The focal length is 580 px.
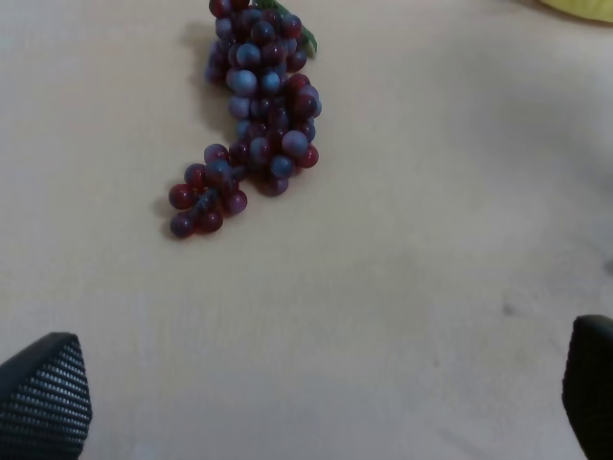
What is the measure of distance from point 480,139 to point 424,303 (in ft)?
0.532

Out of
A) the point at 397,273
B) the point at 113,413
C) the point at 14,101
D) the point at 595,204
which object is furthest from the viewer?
the point at 14,101

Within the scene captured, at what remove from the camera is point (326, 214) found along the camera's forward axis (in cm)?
43.6

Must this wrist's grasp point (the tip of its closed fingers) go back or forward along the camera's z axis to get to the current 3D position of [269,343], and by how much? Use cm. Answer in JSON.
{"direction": "forward", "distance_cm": 25.8}

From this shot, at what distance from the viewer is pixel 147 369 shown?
1.203 feet

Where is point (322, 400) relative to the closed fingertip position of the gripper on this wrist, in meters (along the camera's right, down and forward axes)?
(0.004, 0.076, 0.239)

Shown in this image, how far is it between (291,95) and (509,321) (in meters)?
0.226

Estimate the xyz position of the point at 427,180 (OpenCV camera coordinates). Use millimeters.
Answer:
(92, -39, 456)

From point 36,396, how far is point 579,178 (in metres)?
0.449

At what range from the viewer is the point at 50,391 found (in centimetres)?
10.5

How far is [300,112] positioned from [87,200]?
0.560 ft

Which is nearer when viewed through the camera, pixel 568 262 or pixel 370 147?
pixel 568 262

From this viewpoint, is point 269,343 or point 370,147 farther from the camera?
point 370,147

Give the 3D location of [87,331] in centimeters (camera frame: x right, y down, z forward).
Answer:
(-14.3, 6.5, 38.0)

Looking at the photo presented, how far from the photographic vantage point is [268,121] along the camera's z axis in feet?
1.444

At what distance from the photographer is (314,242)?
42.1cm

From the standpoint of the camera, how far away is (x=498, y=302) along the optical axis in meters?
0.399

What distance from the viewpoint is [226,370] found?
0.368m

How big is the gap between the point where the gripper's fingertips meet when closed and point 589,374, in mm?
50

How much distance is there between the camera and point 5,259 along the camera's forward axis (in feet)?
1.337

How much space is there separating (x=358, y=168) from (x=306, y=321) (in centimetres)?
13.8

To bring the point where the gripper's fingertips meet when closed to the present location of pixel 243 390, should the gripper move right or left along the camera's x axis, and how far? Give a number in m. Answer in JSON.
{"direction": "left", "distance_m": 0.044}

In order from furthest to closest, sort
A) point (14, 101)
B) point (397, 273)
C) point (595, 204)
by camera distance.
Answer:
point (14, 101) > point (595, 204) > point (397, 273)

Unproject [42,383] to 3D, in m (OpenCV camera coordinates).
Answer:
(-0.046, 0.026, 0.102)

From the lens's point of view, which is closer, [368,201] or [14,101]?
[368,201]

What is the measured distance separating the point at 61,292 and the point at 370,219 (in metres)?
0.220

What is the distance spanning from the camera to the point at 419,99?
505 mm
